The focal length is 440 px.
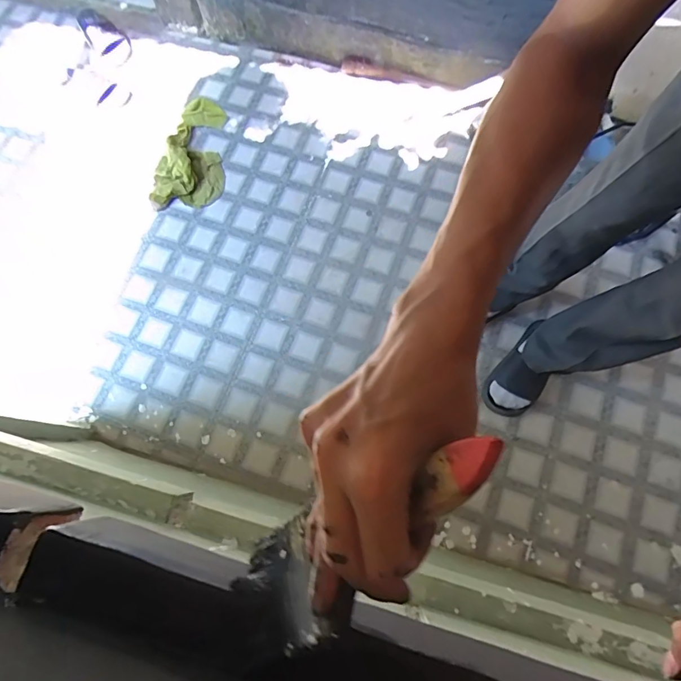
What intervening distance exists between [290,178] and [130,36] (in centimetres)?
75.6

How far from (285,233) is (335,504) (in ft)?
3.771

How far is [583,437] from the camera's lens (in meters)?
1.070

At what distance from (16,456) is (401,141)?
1.275 m

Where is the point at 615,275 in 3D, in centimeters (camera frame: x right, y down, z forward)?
(75.7, -17.7, 122.3)

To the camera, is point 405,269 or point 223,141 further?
point 223,141

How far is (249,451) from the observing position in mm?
1101

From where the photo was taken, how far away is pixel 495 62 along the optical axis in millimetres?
1310

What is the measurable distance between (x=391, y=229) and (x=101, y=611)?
1156 millimetres

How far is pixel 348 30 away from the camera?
4.426 feet

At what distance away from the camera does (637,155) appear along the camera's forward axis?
563mm

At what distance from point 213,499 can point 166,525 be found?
45.4 cm

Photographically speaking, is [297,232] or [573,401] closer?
[573,401]

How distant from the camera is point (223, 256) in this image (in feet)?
4.101

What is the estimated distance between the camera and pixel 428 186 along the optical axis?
1.325 meters

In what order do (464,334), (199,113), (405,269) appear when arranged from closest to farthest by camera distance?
(464,334), (405,269), (199,113)

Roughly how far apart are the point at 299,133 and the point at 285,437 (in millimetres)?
924

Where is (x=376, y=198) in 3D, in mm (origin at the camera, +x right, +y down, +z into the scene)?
(107, -420, 1313)

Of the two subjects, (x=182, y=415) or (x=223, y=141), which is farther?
(x=223, y=141)

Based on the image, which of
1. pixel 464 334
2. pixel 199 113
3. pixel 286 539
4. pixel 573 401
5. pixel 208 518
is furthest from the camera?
pixel 199 113

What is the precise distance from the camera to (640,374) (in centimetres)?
110.8

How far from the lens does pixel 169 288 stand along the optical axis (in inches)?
47.77

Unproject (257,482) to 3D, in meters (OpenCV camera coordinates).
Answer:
(-0.198, 0.339, 1.064)
